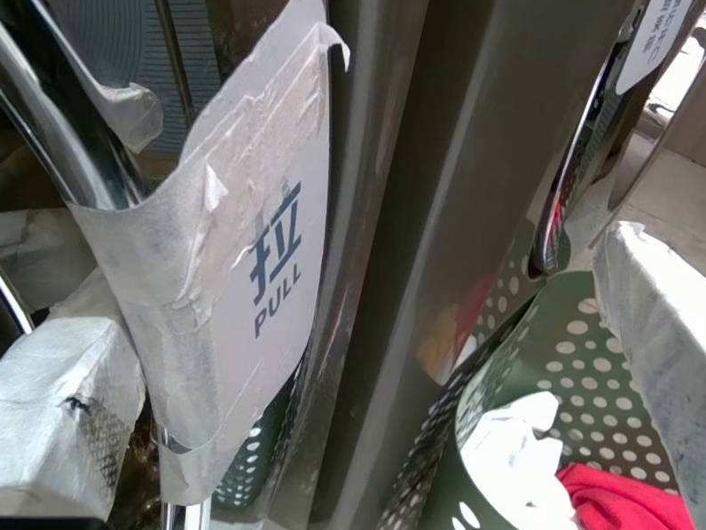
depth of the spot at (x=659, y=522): 512 mm
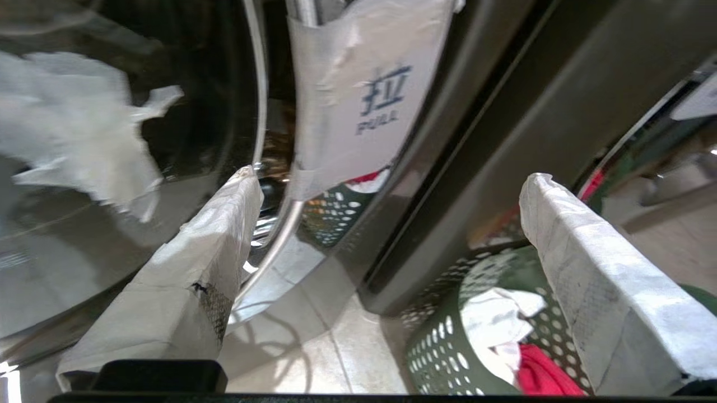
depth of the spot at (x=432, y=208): 346 mm
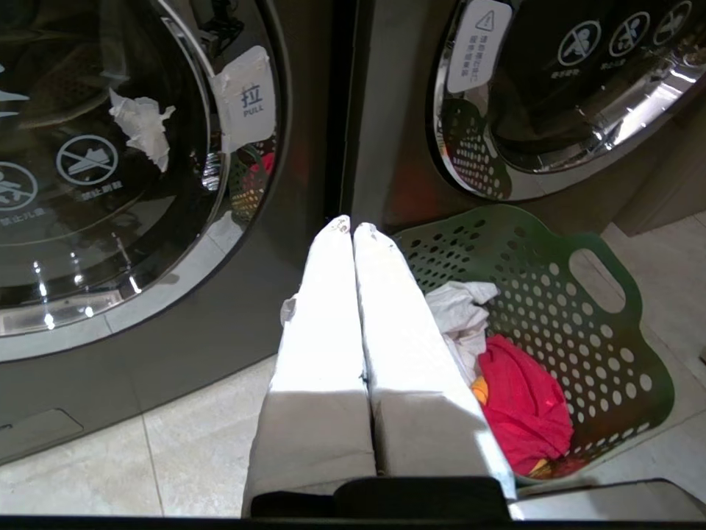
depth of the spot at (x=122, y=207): 466 mm
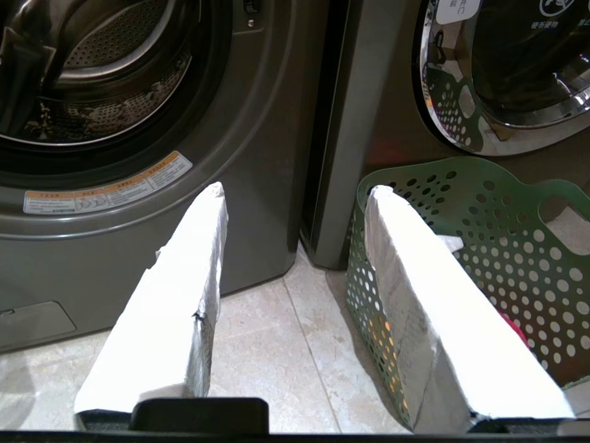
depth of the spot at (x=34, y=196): 509 mm
